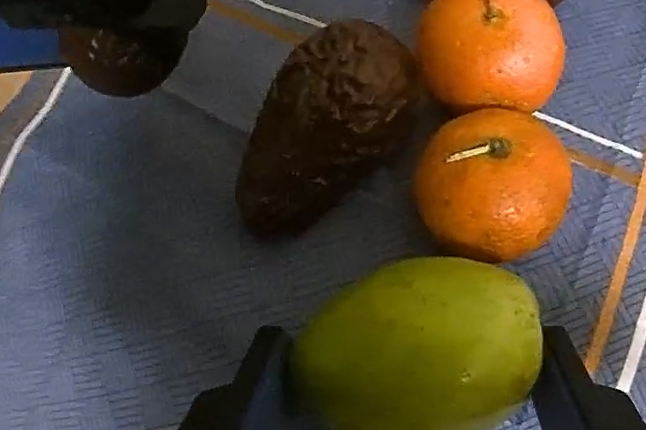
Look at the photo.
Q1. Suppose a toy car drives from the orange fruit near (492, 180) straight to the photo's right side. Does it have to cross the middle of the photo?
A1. No

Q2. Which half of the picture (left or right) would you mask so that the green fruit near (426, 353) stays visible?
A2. Left

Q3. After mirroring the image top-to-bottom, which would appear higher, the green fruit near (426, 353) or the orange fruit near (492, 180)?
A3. The green fruit

